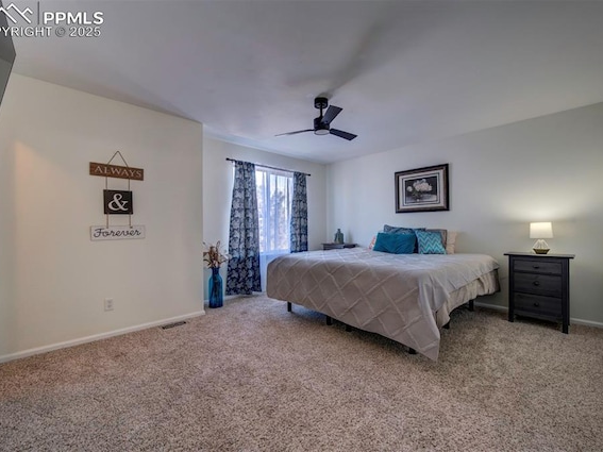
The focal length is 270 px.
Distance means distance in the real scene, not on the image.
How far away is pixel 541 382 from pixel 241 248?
377 cm

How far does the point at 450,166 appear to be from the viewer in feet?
13.3

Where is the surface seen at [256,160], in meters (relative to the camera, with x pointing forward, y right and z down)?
(4.74, -0.76, -1.14)

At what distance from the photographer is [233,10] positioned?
1680 millimetres

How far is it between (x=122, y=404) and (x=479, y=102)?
407cm

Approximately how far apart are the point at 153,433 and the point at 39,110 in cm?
289

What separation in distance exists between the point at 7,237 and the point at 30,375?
3.80 ft

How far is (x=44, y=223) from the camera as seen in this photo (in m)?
2.58

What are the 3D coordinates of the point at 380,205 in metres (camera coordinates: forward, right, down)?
(4.94, 1.44, -0.37)

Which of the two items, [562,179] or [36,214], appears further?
[562,179]

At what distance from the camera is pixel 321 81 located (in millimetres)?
2482

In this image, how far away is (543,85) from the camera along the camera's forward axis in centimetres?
252

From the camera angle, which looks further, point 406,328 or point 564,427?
point 406,328

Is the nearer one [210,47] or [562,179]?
[210,47]

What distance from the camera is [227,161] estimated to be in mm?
4391

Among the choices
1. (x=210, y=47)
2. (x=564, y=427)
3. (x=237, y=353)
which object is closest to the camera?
(x=564, y=427)

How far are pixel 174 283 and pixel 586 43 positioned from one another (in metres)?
4.37

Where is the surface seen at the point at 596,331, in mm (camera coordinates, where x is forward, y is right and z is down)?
(2731, 3051, 1087)

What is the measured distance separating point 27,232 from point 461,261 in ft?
13.8

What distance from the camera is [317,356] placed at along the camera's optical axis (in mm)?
2349

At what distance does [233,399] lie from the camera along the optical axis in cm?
180

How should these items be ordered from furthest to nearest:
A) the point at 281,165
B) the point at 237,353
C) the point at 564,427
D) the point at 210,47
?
the point at 281,165 > the point at 237,353 > the point at 210,47 > the point at 564,427

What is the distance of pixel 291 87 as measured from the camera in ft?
8.54
